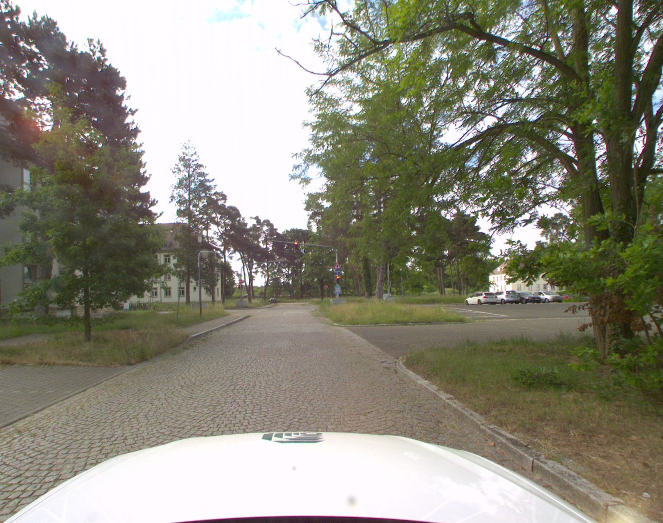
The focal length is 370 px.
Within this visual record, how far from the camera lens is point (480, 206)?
17.6 ft

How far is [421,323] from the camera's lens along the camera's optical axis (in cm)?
1901

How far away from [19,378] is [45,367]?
1.31 meters

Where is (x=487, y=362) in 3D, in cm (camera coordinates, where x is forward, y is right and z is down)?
(669, 267, 177)

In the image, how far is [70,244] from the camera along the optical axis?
433 inches

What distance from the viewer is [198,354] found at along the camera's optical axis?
9785 mm

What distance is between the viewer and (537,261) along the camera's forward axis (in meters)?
4.05

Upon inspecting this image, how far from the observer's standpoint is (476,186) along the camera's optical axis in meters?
5.40

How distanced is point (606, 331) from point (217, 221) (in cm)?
5965

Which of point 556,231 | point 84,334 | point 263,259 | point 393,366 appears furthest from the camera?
point 263,259

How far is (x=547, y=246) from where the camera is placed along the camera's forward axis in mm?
5370

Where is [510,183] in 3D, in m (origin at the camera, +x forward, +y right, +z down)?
(5.28, 2.30, -0.99)

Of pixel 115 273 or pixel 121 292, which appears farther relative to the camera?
pixel 121 292

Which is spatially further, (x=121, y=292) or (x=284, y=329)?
(x=284, y=329)

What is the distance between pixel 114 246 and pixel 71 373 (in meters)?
4.97

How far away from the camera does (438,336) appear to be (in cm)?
1309

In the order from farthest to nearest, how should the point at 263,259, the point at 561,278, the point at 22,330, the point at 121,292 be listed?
the point at 263,259 → the point at 22,330 → the point at 121,292 → the point at 561,278

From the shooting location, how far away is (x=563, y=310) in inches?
197

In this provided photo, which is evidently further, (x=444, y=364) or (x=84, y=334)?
(x=84, y=334)

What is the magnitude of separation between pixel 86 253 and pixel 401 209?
355 inches

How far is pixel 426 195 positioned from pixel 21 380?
28.7 feet

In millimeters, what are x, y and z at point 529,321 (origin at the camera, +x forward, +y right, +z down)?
(18709, 9288, 2919)

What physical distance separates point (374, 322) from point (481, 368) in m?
12.9
